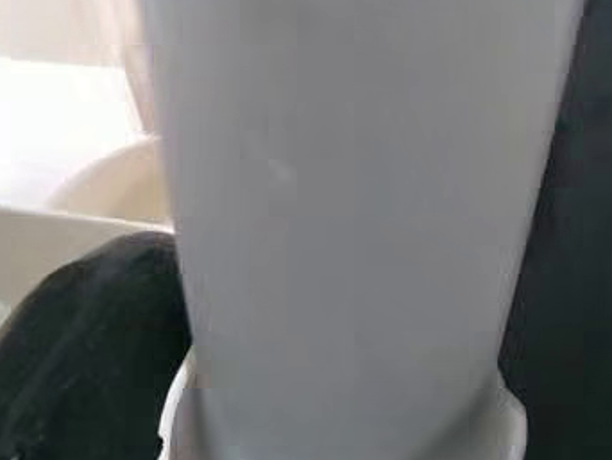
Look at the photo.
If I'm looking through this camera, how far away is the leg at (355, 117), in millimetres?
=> The leg at (355, 117) sits about 55mm away.
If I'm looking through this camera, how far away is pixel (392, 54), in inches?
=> Somewhere near 2.1in.
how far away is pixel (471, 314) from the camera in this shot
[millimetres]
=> Around 70mm.
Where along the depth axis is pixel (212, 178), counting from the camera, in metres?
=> 0.062m from the camera.
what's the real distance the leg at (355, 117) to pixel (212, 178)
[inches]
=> roughly 0.6in
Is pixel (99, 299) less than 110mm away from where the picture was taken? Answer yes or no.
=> Yes.
